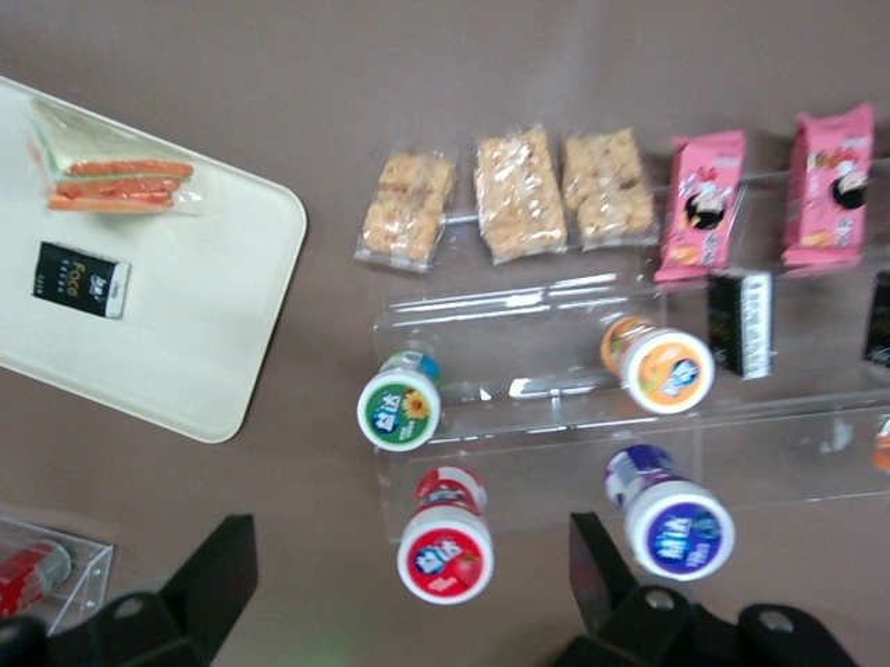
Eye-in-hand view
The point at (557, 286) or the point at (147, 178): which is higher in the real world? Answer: the point at (147, 178)
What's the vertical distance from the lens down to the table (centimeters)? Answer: roughly 51.7 centimetres
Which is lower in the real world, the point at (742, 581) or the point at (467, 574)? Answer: the point at (742, 581)
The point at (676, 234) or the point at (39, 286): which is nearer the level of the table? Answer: the point at (39, 286)
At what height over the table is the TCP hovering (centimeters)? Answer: roughly 37.3 centimetres
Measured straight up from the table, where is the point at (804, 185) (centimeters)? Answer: roughly 6.3 centimetres
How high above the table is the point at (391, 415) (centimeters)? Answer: roughly 17.1 centimetres
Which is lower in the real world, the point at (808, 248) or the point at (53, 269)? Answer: the point at (53, 269)
